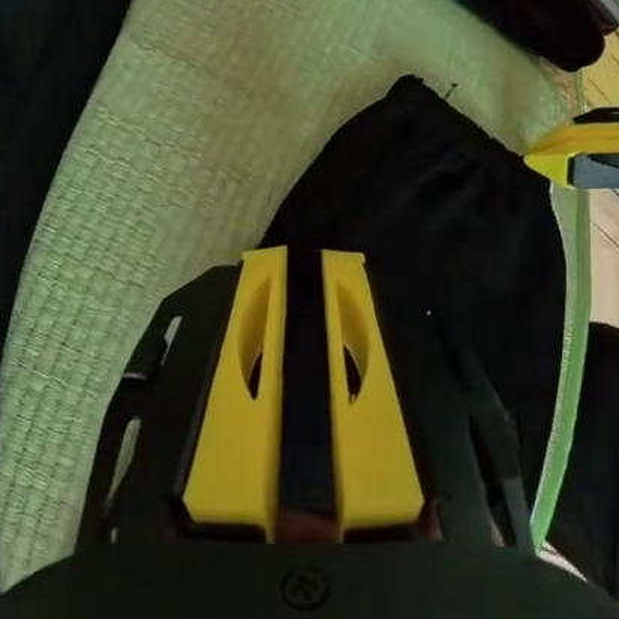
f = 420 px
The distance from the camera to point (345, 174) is 21cm.
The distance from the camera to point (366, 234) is 20cm.
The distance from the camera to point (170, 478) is 7cm.
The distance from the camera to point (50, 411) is 15cm.
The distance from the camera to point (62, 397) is 15cm.
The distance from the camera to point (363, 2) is 25cm.
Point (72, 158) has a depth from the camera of 16cm.
